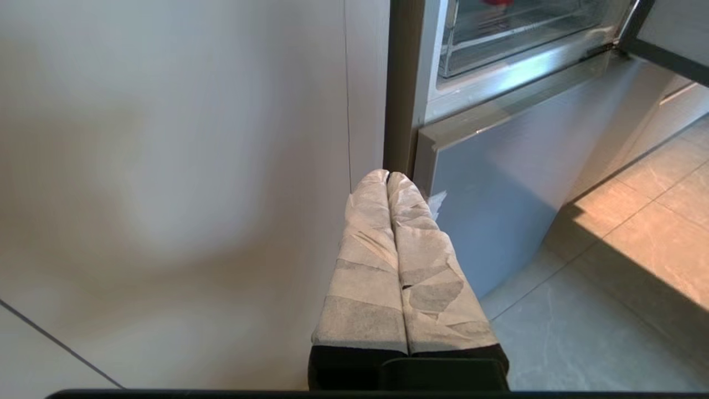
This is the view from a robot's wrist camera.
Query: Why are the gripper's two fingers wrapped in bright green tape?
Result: The wrapping is whitish beige, not green.
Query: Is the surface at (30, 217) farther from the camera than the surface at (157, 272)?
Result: Nope
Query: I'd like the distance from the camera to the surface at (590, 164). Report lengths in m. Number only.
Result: 1.268
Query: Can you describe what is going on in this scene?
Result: A gripper with two pale, wrapped fingers points toward a grey appliance that looks like a fridge, with its upper door open. A large plain whitish panel fills the left side. On the right, sunlight falls across part of a tiled floor.
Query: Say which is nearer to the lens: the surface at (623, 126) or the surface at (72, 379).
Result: surface at (72, 379)
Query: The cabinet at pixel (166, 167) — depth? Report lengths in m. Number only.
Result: 0.414
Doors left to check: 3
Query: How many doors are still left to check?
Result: 3 doors
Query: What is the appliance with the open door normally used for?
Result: It looks like a refrigerator, which is normally used for keeping food and drinks cold.
